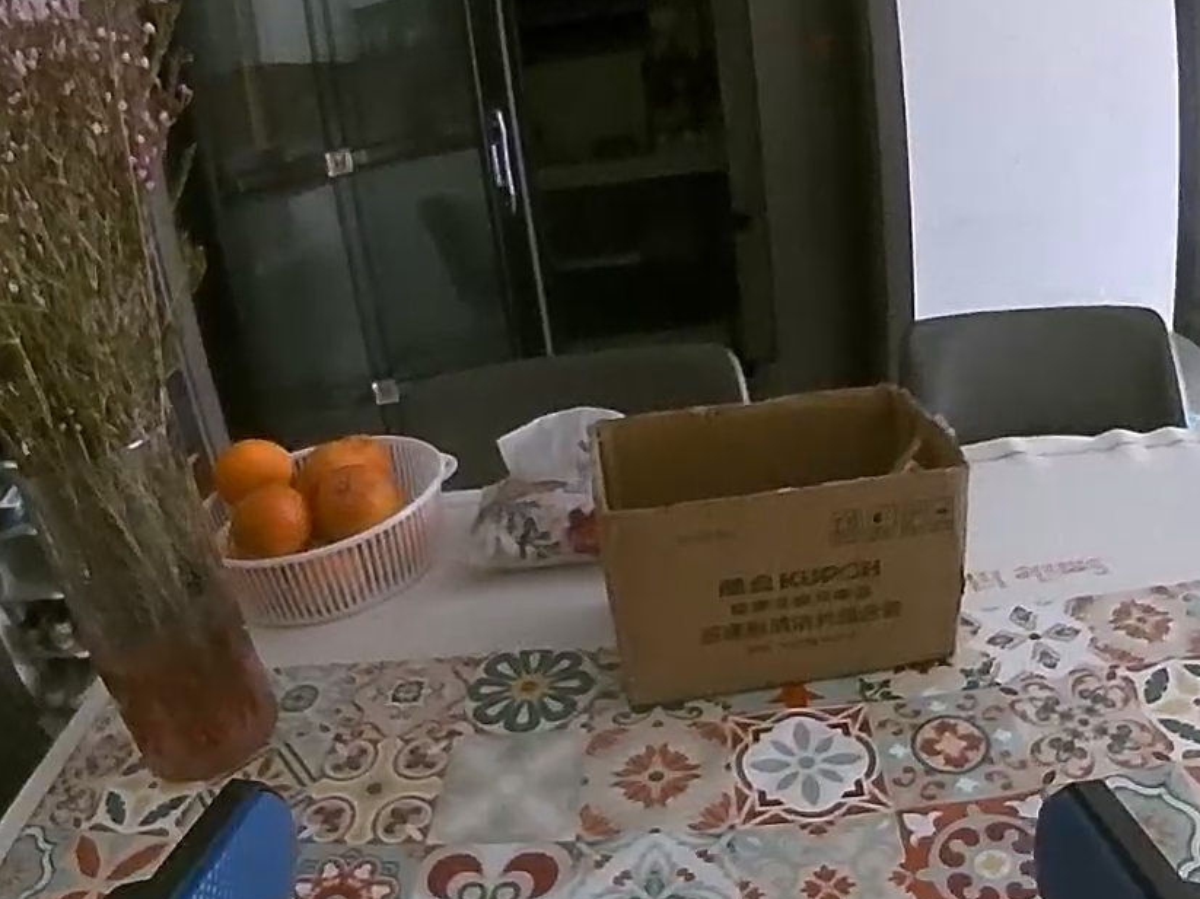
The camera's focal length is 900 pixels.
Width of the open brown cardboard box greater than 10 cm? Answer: yes
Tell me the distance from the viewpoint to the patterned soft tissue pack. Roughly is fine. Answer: roughly 76 cm
